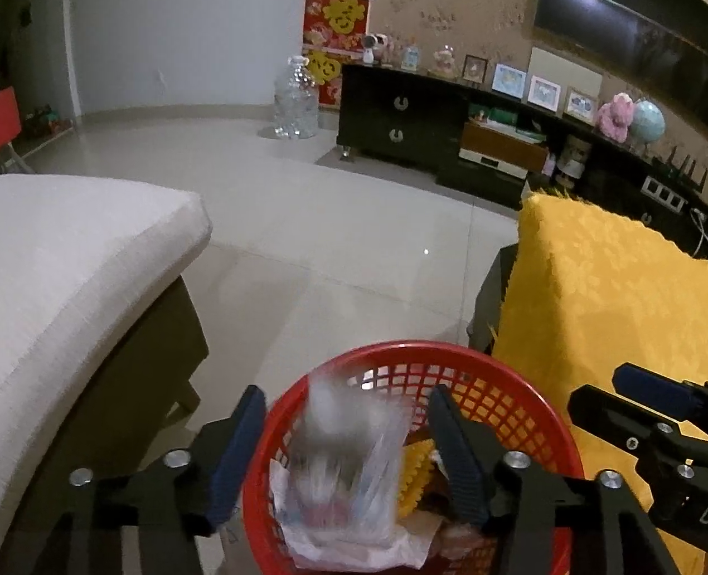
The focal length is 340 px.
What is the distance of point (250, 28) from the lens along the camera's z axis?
1.496 m

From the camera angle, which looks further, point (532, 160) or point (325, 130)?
point (325, 130)

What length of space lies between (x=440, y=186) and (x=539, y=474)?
1.392 meters

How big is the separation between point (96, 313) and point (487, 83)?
1.395 metres

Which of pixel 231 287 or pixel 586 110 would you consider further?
pixel 586 110

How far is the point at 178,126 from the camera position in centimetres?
178.2

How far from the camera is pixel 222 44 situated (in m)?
1.600

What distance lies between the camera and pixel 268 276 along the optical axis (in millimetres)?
872

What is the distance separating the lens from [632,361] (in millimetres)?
260

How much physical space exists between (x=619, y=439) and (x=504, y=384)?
5.22 inches

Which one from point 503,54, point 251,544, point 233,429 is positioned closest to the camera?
point 233,429

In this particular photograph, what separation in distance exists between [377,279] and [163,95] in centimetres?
223.8

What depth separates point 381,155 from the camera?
58.02 inches

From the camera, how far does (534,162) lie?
1.197 metres

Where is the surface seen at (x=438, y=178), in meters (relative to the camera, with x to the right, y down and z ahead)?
(0.351, -0.459, 1.361)

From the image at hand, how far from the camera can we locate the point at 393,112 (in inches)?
48.20

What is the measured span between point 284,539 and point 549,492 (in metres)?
0.159

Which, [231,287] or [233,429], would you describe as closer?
[233,429]

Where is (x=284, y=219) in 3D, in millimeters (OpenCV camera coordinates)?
(-220, -219, 1074)

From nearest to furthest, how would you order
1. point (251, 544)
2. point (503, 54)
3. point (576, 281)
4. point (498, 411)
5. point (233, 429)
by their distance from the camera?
point (233, 429) → point (251, 544) → point (498, 411) → point (576, 281) → point (503, 54)

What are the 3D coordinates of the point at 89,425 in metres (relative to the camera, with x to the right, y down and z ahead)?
(-0.284, 0.143, 0.267)

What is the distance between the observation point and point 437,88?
1.118 m

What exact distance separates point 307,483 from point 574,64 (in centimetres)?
183.6
